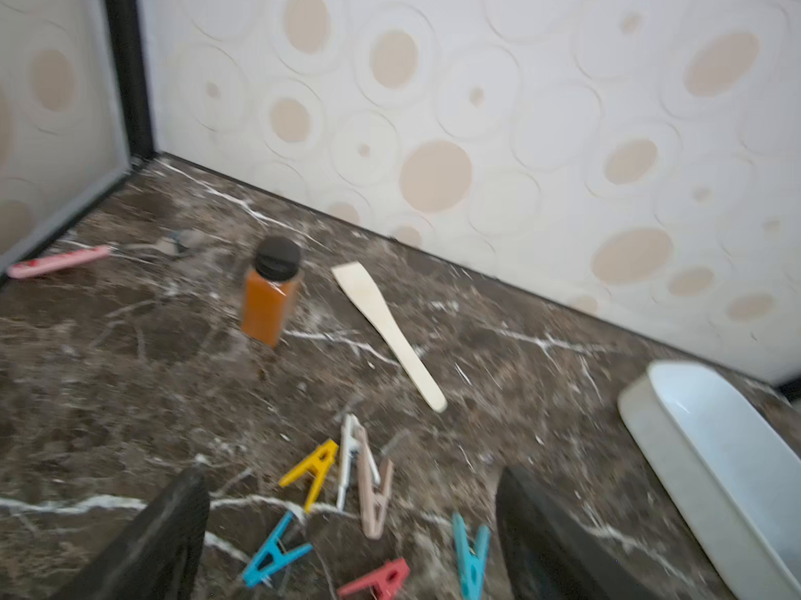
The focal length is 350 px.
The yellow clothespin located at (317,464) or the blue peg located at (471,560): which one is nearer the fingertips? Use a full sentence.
Of the yellow clothespin located at (317,464) and the blue peg located at (471,560), the fingers are closer to the yellow clothespin.

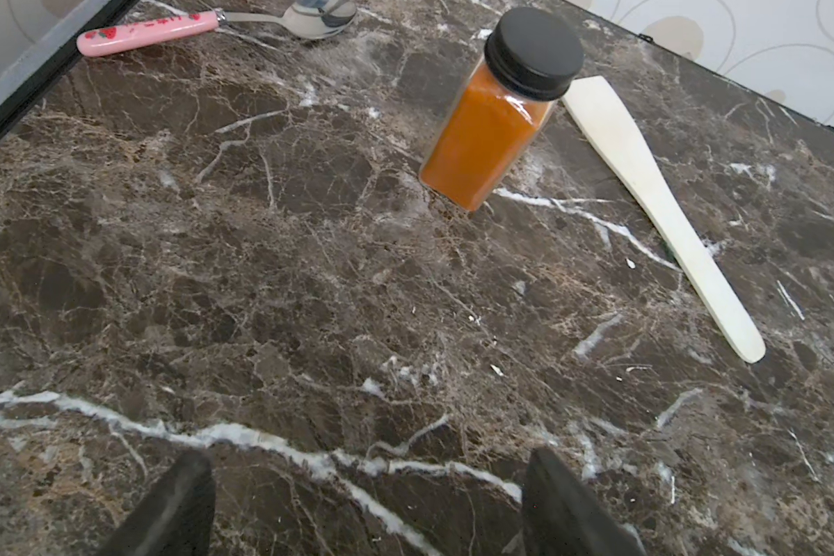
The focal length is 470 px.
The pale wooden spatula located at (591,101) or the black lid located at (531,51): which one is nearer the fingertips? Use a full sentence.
Of the pale wooden spatula located at (591,101) and the black lid located at (531,51), the fingers are closer to the black lid.

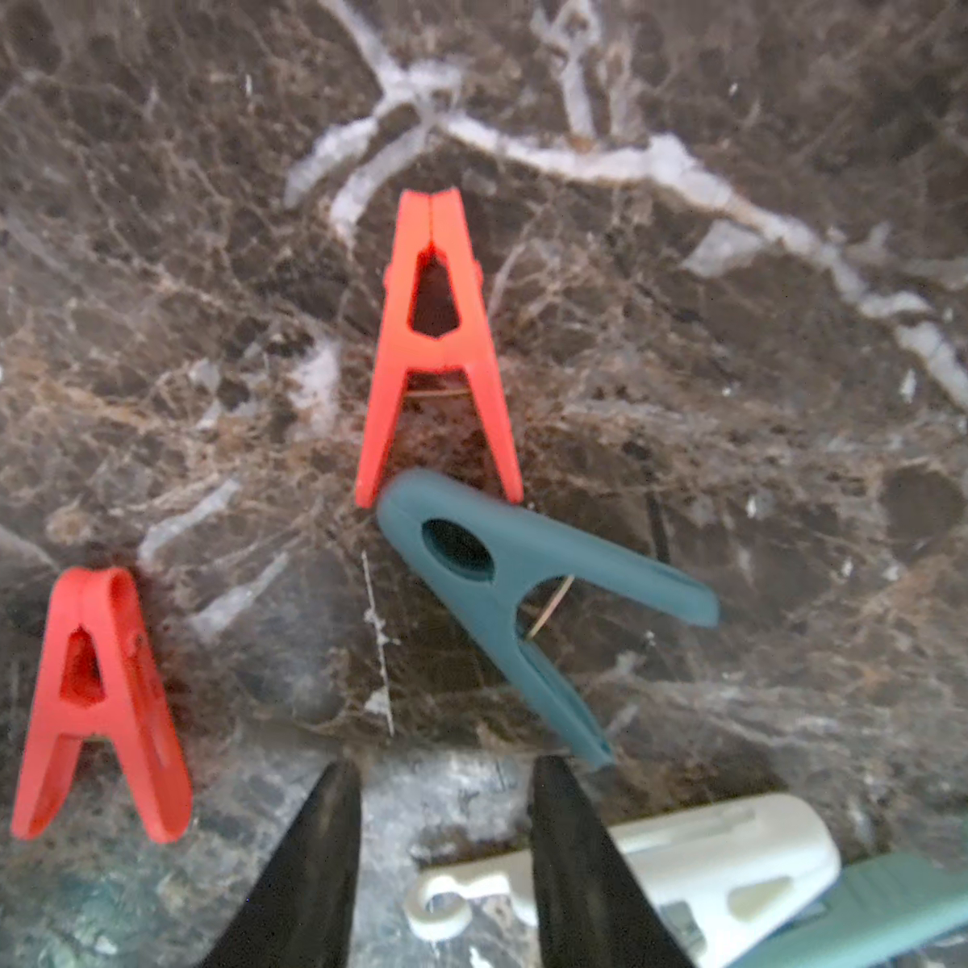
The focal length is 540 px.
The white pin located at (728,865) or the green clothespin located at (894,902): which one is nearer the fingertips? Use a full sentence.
Of the white pin located at (728,865) and the green clothespin located at (894,902), the fingers are closer to the white pin.

